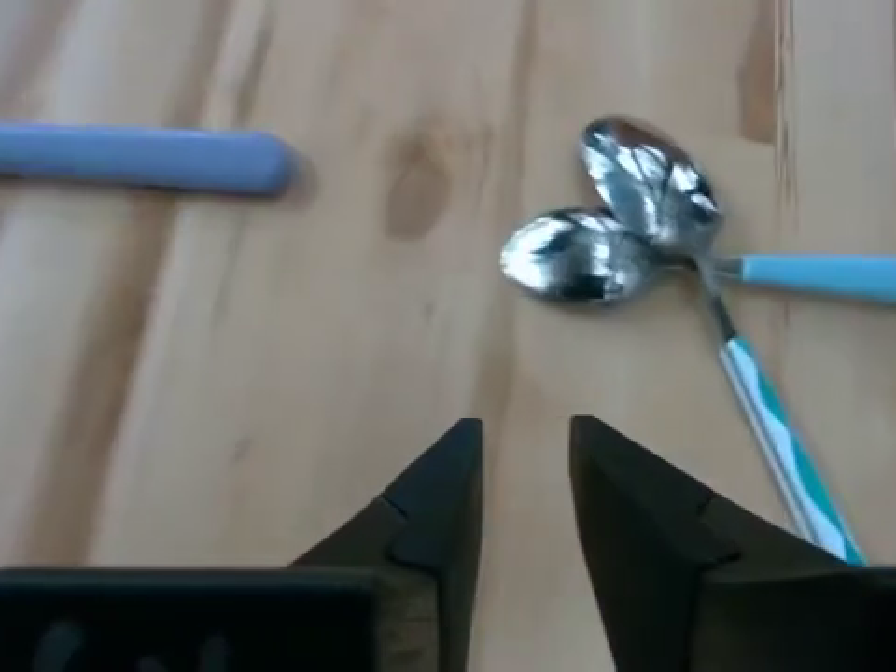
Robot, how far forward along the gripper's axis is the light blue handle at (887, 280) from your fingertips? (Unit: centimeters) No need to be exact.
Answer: In the pointing direction, the distance still to close between the jaws and the light blue handle at (887, 280) is 7 cm.
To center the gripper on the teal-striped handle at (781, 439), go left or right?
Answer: Relative to the end effector, the teal-striped handle at (781, 439) falls on the right.
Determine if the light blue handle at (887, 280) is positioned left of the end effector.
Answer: nope
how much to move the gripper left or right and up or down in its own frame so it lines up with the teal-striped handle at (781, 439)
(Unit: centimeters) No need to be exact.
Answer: The in-plane displacement from the gripper axis to the teal-striped handle at (781, 439) amounts to 7 cm to the right and 3 cm down.
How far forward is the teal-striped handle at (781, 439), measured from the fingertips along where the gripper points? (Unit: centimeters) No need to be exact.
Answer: Measured along the approach axis, the fingertips are short of the teal-striped handle at (781, 439) by 5 cm.
